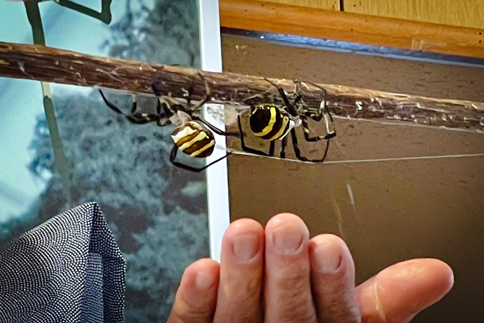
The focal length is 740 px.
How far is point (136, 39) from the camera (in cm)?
40.9
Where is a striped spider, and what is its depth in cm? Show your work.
Position in the image: (285, 124)
Edges: (239, 125), (335, 132)
Apparent span = sqrt((335 - 239)^2 + (132 - 125)^2) = 96 px
Actual span: about 4.1 cm
Depth = focal length * actual span / apparent span = 740 * 4.1 / 96 = 31.6 cm
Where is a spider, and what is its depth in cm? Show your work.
Position in the image: (186, 131)
Edges: (100, 90), (228, 154)
Apparent span = sqrt((228 - 100)^2 + (154 - 90)^2) = 143 px
Actual span: about 6.2 cm
Depth = focal length * actual span / apparent span = 740 * 6.2 / 143 = 32.1 cm
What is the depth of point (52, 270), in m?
0.242
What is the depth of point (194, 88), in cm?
27.8
